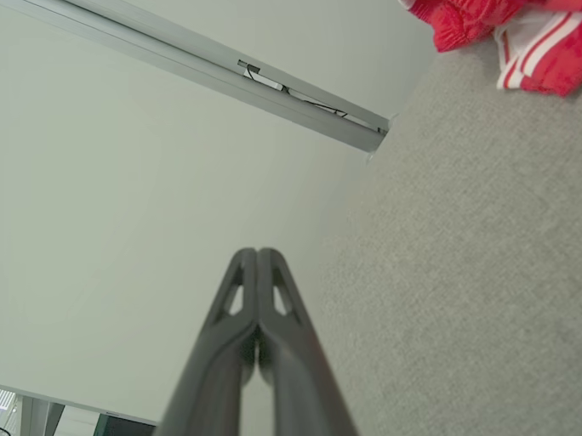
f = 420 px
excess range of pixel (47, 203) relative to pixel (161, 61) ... 4.8 inches
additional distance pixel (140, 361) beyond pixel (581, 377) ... 33.7 inches
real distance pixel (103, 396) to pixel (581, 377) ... 47.5 inches
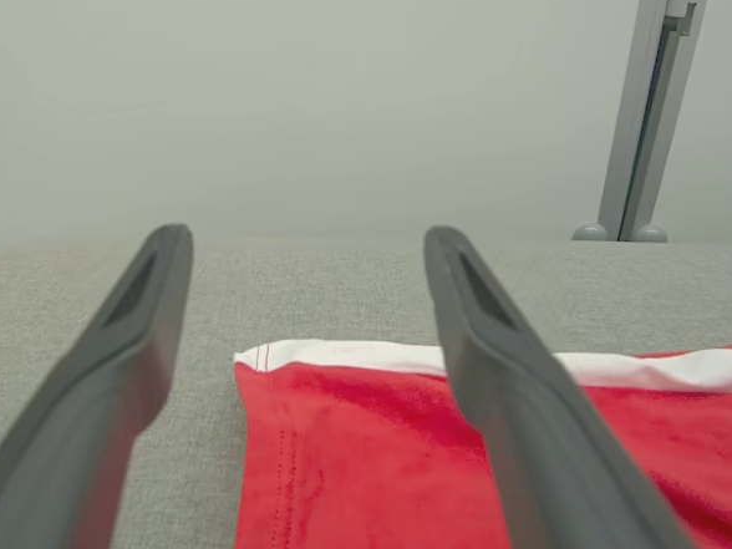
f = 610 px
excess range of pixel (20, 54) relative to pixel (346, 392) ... 15.7 inches
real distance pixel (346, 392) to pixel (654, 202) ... 24.1 inches
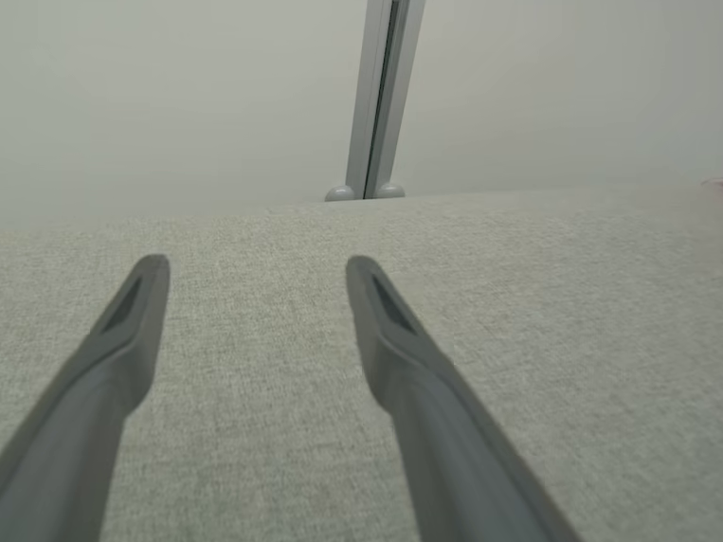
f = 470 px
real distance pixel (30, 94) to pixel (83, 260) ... 13.6 inches
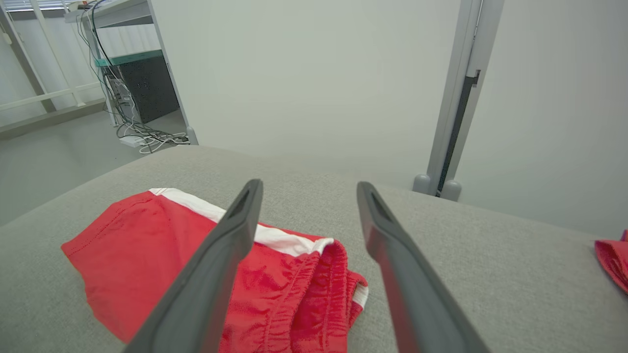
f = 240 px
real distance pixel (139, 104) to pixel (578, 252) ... 93.4 inches
